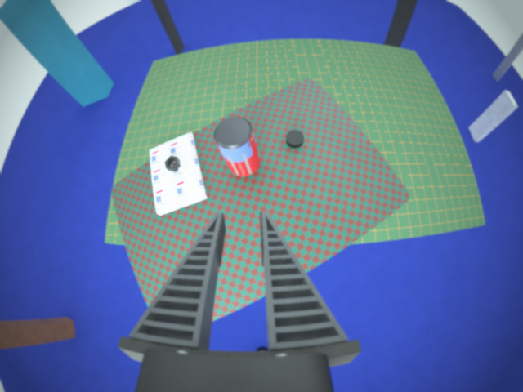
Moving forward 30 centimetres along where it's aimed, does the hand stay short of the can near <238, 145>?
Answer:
No
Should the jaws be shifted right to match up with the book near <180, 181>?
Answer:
No
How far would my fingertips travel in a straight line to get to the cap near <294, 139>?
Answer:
34.6 centimetres
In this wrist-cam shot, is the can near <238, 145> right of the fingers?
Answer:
No
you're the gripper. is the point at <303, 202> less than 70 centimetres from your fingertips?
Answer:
Yes
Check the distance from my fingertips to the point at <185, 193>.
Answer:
33.0 centimetres
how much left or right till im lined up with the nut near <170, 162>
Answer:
Left: 18.3 centimetres
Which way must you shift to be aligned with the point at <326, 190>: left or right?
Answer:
Right
